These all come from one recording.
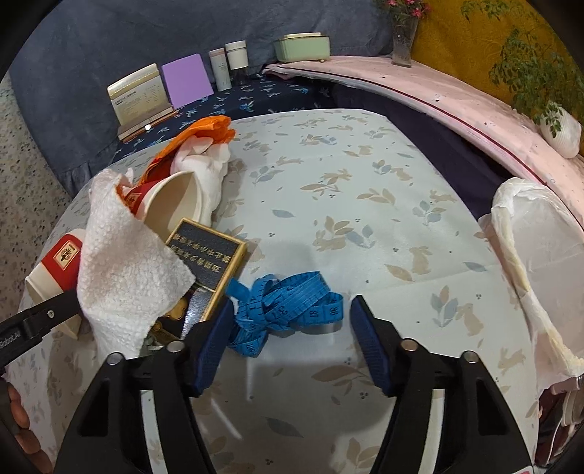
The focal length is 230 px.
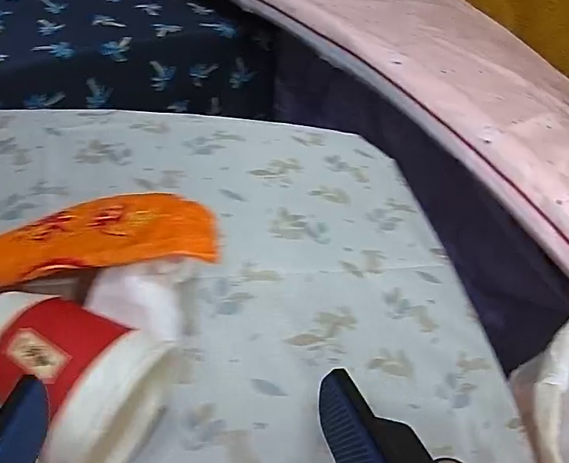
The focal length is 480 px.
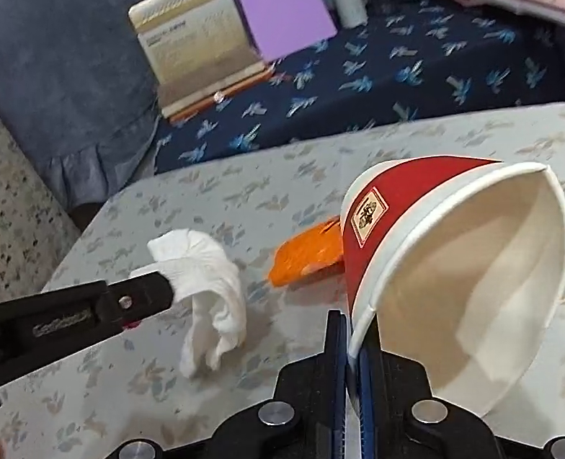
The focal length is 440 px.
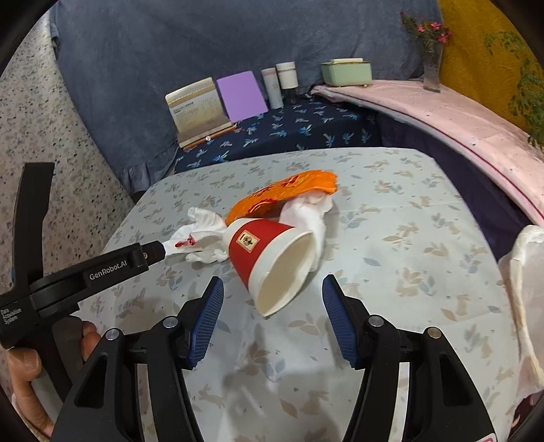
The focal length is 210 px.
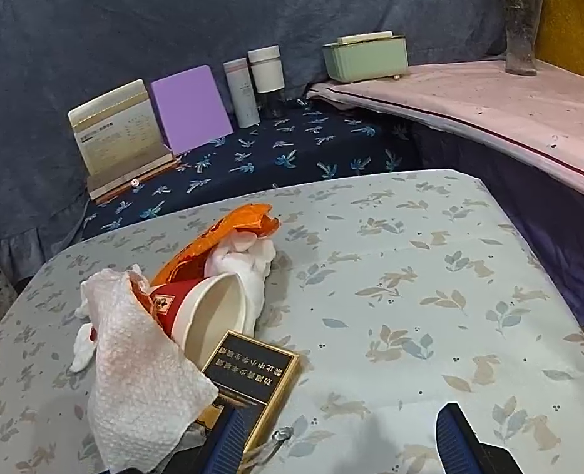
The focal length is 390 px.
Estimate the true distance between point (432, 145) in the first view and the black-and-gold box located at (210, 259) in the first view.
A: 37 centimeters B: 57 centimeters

B

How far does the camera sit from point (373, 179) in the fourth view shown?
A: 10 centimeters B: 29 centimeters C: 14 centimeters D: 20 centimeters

B

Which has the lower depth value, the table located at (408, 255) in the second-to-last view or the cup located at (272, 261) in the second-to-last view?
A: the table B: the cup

B

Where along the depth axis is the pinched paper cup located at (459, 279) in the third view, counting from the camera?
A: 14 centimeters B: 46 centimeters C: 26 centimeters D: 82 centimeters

A

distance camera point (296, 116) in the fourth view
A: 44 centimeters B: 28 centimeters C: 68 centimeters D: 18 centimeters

C

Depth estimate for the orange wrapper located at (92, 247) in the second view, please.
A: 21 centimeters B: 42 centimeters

A

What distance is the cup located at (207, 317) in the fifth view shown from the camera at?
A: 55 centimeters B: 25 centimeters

B

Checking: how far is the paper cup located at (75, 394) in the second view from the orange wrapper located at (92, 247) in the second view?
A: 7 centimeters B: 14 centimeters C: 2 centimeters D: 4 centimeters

A

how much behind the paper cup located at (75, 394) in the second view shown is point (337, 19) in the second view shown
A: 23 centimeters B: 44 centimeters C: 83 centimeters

B

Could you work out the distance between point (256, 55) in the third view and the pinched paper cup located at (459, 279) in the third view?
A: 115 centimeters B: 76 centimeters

B

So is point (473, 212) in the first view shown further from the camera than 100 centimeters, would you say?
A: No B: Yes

A

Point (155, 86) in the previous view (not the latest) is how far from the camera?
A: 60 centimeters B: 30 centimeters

A

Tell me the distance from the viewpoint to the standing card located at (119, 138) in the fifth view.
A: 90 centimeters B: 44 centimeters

A

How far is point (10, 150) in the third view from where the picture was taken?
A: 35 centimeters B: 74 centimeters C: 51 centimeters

B

